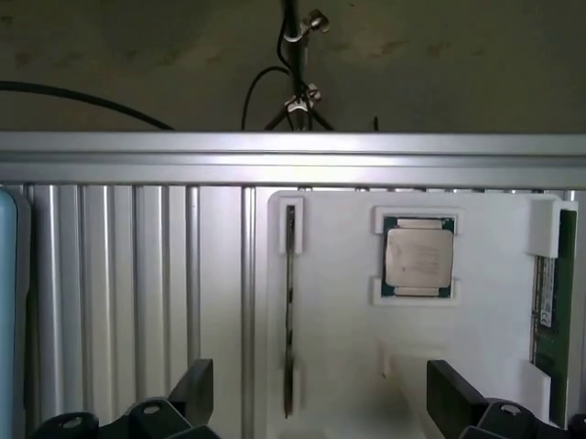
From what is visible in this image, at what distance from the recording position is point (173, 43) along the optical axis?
43.66 inches

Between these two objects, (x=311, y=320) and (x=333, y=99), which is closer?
(x=311, y=320)

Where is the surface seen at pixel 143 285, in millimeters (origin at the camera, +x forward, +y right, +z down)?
(258, -107, 45)

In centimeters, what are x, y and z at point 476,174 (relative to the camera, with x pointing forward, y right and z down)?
(24.6, 12.7, -3.4)

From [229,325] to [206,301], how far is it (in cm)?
2.4

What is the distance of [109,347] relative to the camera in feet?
0.855

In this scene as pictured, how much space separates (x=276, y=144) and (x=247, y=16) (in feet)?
3.412

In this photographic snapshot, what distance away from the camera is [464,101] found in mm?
1079

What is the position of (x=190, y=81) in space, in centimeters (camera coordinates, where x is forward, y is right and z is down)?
(110.7, -31.3, -43.9)

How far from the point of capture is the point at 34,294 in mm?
261

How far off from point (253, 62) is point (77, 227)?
3.222 ft

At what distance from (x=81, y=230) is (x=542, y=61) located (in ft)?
4.315

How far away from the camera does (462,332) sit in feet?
0.802

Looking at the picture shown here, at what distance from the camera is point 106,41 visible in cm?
111.4

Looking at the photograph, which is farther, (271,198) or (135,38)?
(135,38)

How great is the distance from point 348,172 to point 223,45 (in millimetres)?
1030

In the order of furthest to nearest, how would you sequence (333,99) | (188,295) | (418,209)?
(333,99) > (188,295) > (418,209)

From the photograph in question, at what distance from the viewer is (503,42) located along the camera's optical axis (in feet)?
3.537

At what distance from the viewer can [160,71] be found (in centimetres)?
111.0

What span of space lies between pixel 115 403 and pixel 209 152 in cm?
19.7

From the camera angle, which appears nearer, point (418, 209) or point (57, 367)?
point (418, 209)

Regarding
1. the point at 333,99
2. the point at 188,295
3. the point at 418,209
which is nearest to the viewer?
the point at 418,209

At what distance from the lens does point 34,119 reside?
111.5 cm
